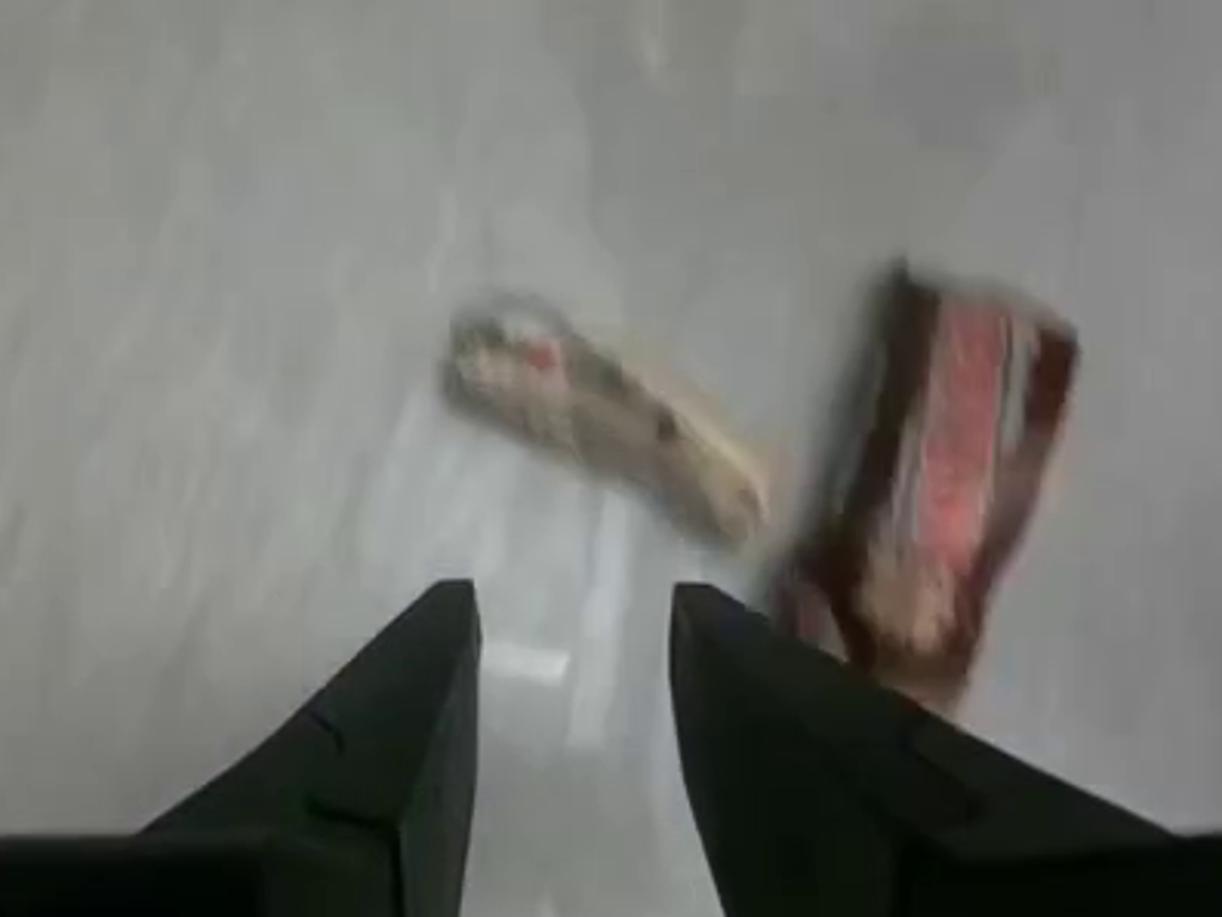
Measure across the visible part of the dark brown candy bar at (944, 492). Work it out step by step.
Real size ≈ 3.4 cm
Endpoints: (857, 465), (1030, 519)
Size in pixels = √((1030 − 857)² + (519 − 465)²) = 181 px
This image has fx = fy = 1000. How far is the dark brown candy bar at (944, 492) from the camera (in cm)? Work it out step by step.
Depth = focal length × real size ÷ size in pixels = 1000 × 3.4 ÷ 181 = 18.8 cm
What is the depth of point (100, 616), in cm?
19.1
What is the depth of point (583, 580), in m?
0.204
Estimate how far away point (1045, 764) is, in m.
0.206
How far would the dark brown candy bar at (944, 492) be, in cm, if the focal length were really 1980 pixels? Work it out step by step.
Depth = focal length × real size ÷ size in pixels = 1980 × 3.4 ÷ 181 = 37.2 cm
